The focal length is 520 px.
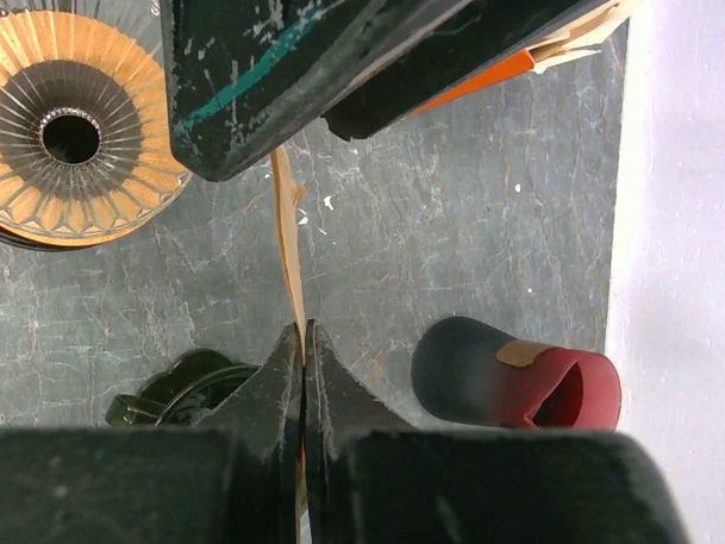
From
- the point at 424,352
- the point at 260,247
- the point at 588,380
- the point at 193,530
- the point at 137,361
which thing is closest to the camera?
the point at 193,530

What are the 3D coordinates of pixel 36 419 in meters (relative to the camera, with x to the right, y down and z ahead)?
(-0.194, 0.088, 0.286)

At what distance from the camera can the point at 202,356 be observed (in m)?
0.336

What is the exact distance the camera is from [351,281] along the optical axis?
40.2 cm

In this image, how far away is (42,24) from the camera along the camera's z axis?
20.2 centimetres

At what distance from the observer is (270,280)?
365 millimetres

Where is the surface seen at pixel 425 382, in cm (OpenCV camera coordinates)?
(5.0, 9.0, 42.5)

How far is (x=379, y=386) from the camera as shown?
0.420 meters

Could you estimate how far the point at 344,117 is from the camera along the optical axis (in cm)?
12.3

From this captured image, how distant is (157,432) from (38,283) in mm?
308

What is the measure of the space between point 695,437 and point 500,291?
0.808ft

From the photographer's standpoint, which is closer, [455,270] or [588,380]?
[588,380]

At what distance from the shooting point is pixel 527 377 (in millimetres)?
354

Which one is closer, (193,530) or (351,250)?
(193,530)

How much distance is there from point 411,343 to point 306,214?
143 mm

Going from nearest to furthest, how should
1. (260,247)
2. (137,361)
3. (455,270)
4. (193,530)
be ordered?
(193,530)
(137,361)
(260,247)
(455,270)

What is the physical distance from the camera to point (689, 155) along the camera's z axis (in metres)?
0.551

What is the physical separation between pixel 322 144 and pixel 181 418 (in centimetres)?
22.1

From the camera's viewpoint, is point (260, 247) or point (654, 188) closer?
point (260, 247)

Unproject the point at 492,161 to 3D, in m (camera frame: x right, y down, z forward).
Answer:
(0.115, -0.099, 0.478)

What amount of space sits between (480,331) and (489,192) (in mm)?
134

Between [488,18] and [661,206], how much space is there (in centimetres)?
55.3

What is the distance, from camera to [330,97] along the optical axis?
2.75 inches
